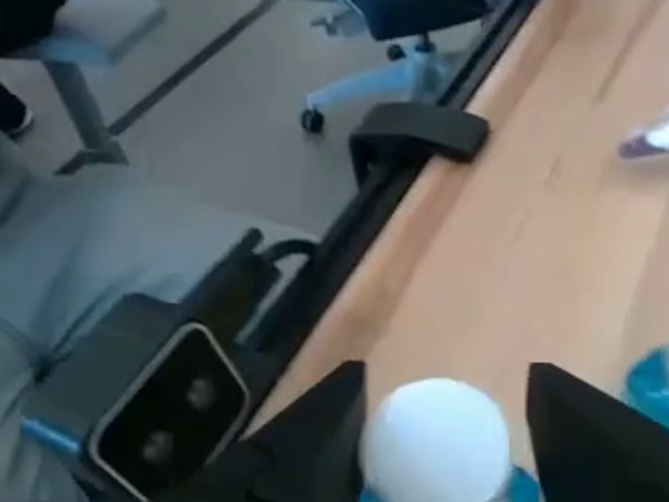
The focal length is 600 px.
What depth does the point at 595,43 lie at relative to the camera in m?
0.306

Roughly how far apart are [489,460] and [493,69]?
263 mm

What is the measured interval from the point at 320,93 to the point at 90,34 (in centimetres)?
126.2

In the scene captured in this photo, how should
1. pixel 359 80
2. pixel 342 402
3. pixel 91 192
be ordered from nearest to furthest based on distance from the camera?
1. pixel 342 402
2. pixel 91 192
3. pixel 359 80

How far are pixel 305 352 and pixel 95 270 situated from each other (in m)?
0.430

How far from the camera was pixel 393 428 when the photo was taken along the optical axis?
0.292 ft

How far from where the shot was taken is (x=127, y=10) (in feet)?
1.957

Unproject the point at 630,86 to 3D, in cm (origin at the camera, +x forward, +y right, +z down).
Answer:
(27.7, 14.1, -7.8)

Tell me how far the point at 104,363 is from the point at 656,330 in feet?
0.546

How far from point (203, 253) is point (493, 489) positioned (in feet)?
1.715

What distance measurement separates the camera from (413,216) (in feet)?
0.809

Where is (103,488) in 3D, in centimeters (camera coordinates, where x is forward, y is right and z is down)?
(15.1, -5.7, 5.9)

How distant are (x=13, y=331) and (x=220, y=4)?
2172mm

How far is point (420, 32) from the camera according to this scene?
46.71 inches

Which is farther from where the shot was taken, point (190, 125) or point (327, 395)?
point (190, 125)

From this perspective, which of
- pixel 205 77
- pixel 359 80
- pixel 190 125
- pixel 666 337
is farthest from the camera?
pixel 205 77

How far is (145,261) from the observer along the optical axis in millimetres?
585

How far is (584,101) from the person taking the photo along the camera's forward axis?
276 mm

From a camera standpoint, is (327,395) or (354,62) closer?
(327,395)

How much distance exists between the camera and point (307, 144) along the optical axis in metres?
1.726

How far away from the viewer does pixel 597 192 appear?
235 mm

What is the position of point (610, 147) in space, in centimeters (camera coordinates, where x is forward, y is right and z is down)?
(25.1, 11.9, -4.4)

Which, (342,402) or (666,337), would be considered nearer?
(342,402)
